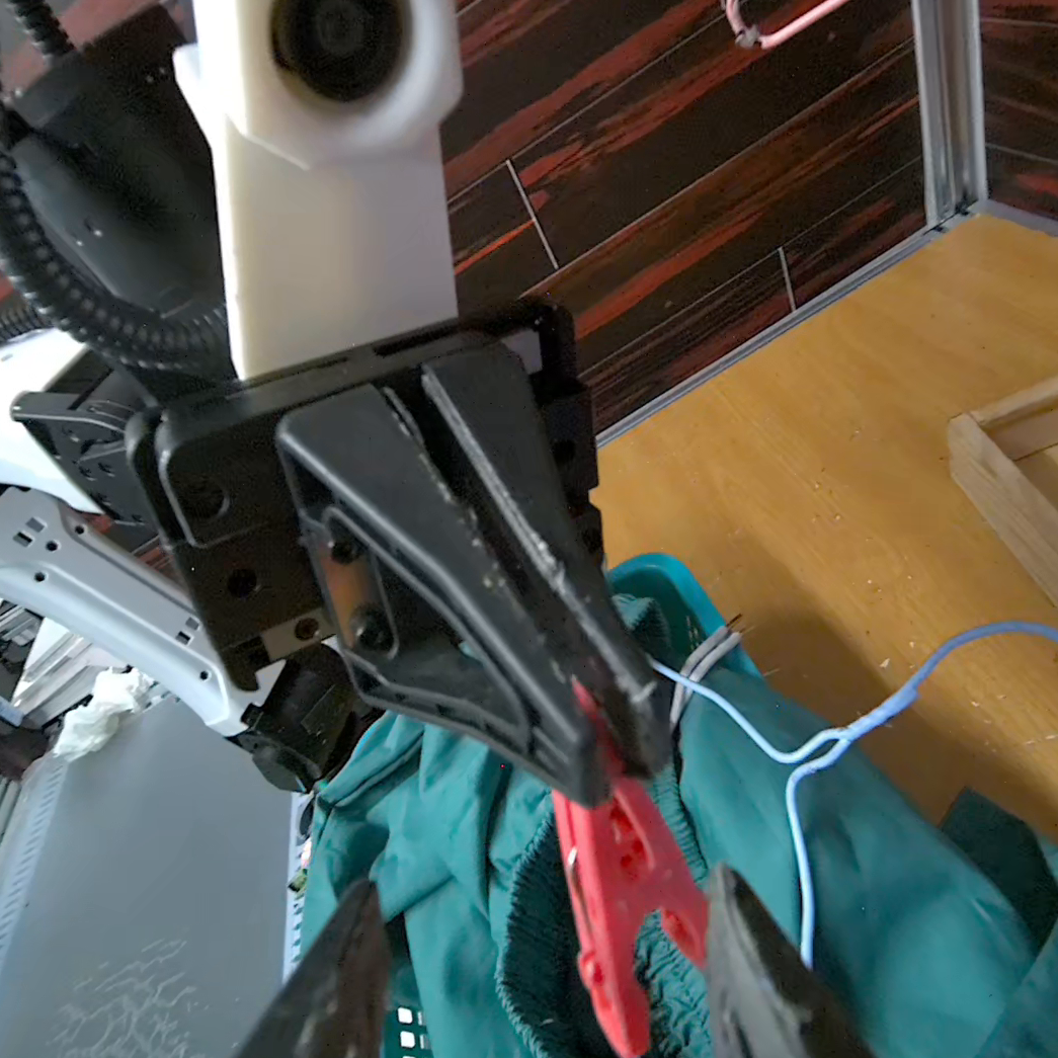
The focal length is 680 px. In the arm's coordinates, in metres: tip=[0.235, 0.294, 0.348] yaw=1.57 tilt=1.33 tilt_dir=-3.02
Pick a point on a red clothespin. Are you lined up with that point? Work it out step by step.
Red clothespin: at (617, 899)
Where the gripper would land if lowered straight down: (599, 971)
Gap right in the image: about 0.007 m
Gap up in the image: about 0.007 m
Image right, in the arm's axes = (cos(yaw), sin(yaw)) = (cos(1.57), sin(1.57)) = (0.001, 1.000)
Image up, in the arm's axes = (-sin(yaw), cos(yaw)) = (-1.000, 0.001)
Move = gap right * image right + gap up * image up = 0.007 * (0.001, 1.000) + 0.007 * (-1.000, 0.001) = (-0.007, 0.007) m
Goal = tip + move = (0.235, 0.294) + (-0.007, 0.007) = (0.228, 0.301) m
Length of the move = sqrt((-0.007)^2 + 0.007^2) = 0.010 m
Lined up (within 0.02 m)? 0.010 < 0.02, so yes
